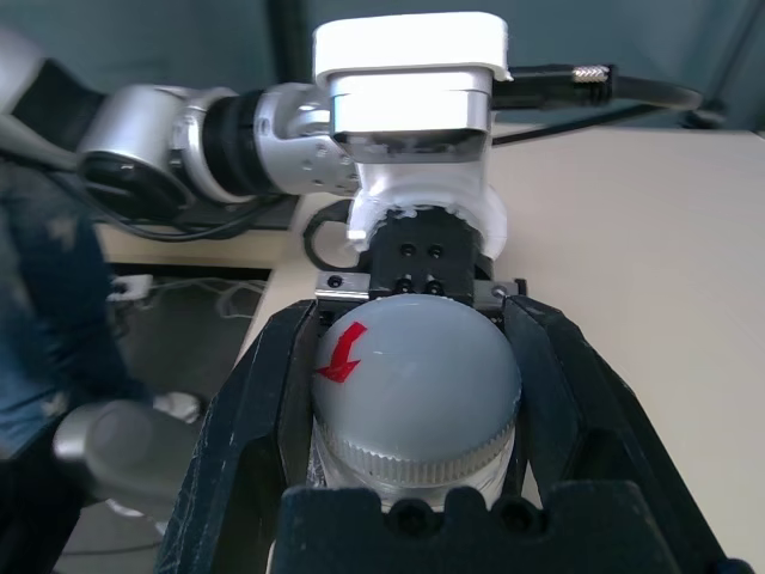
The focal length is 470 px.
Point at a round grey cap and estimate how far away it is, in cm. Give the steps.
Pixel: (412, 384)
Edge pixels: (313, 403), (519, 403)
Size in pixels = 519 - 313 = 206 px
Actual size ≈ 4.6 cm
Distance from the camera = focal length * actual size / size in pixels = 470 * 4.6 / 206 = 10.5 cm
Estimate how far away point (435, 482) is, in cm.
9.6
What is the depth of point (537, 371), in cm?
10.3
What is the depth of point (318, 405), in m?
0.105
